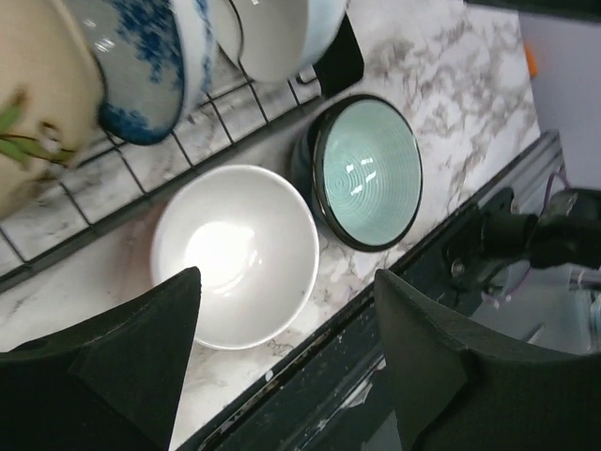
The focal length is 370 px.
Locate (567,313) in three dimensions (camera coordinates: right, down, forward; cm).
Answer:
(52.0, 16.4, 71.7)

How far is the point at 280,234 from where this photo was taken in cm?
27.9

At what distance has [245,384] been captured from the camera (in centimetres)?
29.7

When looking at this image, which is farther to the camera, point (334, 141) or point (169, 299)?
point (334, 141)

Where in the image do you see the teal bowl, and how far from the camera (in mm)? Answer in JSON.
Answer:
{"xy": [369, 169], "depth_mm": 320}

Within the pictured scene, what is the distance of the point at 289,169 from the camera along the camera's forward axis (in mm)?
319

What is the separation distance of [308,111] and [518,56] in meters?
0.460

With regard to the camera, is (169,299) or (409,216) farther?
(409,216)

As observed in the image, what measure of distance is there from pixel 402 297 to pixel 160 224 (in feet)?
0.473

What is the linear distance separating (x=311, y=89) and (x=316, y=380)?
26.7 cm

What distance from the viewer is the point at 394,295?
11.7 cm

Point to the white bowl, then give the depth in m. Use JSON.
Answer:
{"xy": [234, 254], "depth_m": 0.289}

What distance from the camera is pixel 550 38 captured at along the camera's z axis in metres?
0.599

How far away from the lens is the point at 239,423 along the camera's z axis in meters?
0.295

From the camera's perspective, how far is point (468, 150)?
496 millimetres

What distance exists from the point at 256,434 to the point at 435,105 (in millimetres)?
406

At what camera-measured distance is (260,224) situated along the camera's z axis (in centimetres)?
28.5

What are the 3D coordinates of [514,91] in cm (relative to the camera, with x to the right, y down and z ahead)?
(33.2, -21.9, 57.5)

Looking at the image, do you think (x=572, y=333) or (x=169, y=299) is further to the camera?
(x=572, y=333)
